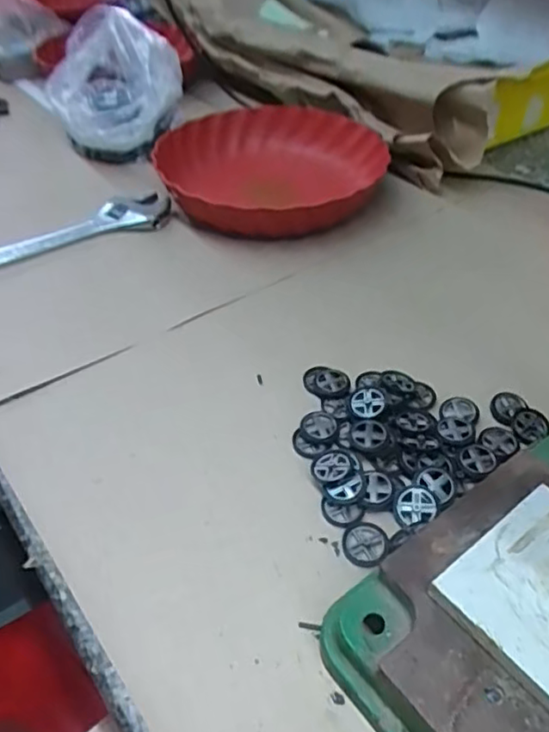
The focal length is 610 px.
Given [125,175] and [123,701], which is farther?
[125,175]

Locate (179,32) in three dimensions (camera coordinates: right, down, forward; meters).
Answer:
(-0.157, -0.554, 1.020)

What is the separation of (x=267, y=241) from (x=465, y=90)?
24.1 centimetres

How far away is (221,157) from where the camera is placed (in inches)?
28.30

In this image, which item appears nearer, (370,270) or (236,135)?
(370,270)

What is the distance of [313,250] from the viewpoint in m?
0.603

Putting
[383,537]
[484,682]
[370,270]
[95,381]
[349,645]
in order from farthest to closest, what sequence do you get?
[370,270] → [95,381] → [383,537] → [349,645] → [484,682]

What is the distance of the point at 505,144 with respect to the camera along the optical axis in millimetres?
765

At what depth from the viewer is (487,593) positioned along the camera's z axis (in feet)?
0.957

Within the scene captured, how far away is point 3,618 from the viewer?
0.571 meters

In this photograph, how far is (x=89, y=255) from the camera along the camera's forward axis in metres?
0.602

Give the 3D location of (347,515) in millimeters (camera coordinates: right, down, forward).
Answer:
(45, 93, 380)

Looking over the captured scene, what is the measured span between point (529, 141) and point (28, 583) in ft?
2.504

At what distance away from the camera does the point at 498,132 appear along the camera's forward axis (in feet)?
2.450

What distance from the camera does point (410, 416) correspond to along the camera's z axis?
43.1cm

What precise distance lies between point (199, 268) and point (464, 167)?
305mm

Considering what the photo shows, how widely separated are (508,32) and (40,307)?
75.8cm

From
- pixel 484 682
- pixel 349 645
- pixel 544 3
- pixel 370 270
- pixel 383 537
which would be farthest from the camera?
pixel 544 3

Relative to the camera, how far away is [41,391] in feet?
1.523

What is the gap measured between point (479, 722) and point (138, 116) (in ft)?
2.117

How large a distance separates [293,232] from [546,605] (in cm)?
41.9

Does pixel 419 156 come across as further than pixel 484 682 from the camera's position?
Yes

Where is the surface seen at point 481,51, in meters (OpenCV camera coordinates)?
(0.289, -0.440, 0.853)
